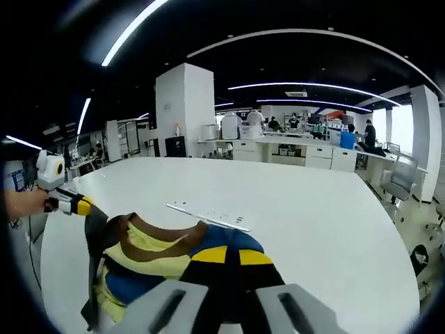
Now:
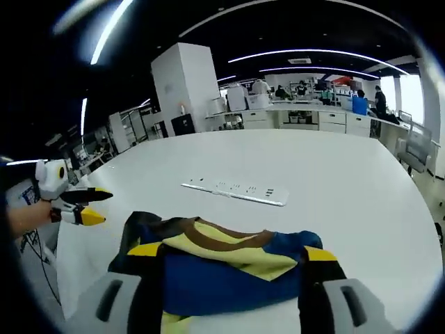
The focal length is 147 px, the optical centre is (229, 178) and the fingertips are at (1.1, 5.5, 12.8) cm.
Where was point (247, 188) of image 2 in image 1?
[221, 215]
